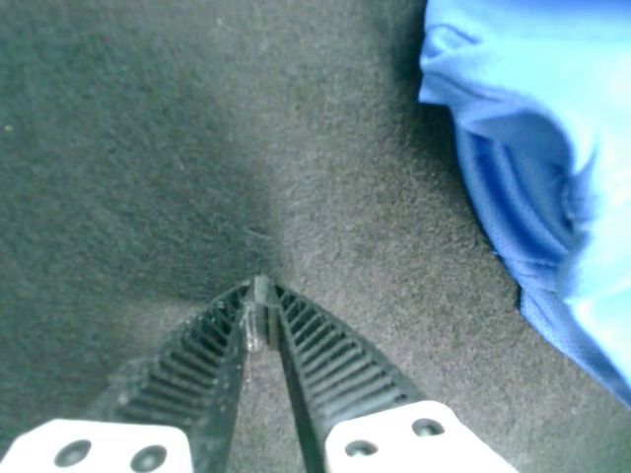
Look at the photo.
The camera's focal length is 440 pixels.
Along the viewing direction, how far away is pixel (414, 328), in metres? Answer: 0.171 m.
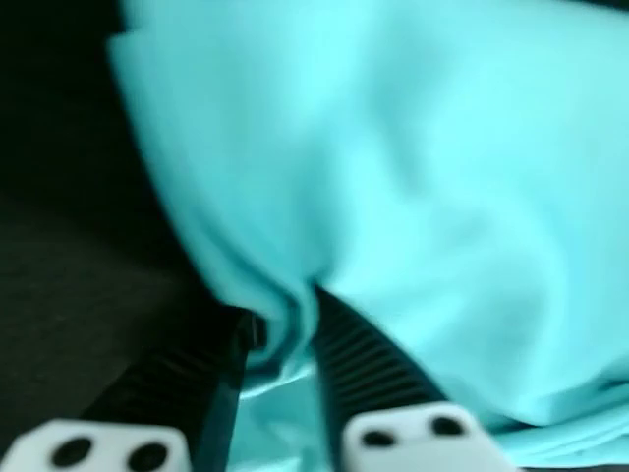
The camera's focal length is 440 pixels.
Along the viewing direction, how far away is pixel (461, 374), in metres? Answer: 0.159 m.
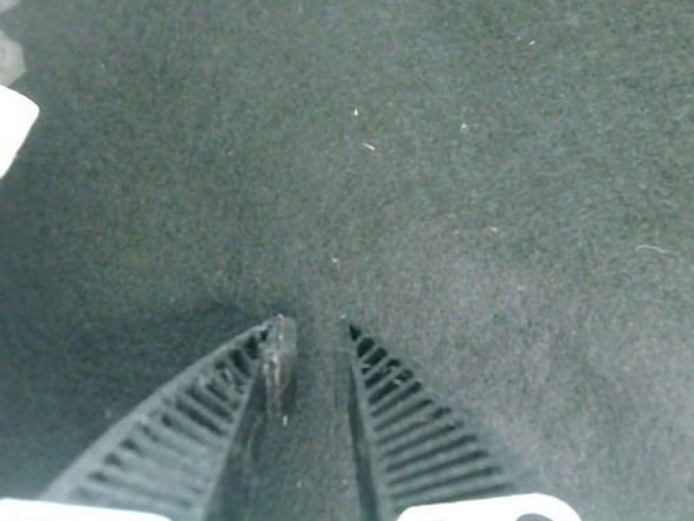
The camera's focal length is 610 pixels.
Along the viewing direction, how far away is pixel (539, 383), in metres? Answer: 0.143 m.
